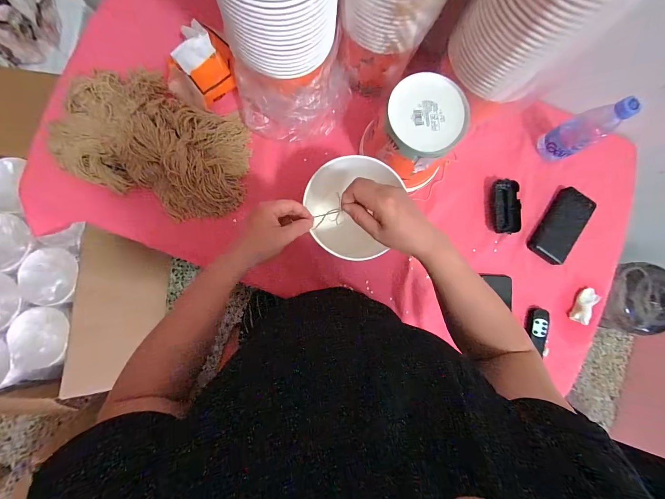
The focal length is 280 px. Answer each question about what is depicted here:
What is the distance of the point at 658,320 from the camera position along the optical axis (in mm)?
1002

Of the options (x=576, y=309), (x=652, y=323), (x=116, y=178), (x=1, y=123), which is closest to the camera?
(x=116, y=178)

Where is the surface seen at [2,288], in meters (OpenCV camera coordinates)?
(-0.872, 0.103, 0.746)

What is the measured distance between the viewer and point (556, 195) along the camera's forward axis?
59.3 centimetres

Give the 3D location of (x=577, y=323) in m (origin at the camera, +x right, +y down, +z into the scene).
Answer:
(0.501, 0.152, 0.578)

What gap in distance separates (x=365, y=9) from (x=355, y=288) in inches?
17.58

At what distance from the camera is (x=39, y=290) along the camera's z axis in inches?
30.33

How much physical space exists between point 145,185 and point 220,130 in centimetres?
17.1

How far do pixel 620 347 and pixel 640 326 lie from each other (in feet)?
1.128

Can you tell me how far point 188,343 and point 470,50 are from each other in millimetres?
564

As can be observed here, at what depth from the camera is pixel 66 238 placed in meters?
0.786

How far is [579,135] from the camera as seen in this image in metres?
0.547

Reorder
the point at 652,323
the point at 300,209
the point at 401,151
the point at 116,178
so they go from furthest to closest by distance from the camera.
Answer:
the point at 652,323 > the point at 116,178 > the point at 401,151 > the point at 300,209

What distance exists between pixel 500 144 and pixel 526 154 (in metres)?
0.065

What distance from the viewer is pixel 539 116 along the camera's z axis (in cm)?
60.2

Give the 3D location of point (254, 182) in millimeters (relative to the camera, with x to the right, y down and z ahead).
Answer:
(-152, -131, 551)

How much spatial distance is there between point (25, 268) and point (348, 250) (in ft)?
2.914

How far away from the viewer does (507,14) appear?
1.169 feet

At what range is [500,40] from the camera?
1.251 feet

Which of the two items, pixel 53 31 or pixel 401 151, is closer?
pixel 401 151

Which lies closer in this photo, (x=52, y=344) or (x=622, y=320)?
(x=52, y=344)

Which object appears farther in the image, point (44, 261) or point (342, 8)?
point (44, 261)

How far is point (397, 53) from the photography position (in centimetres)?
45.7
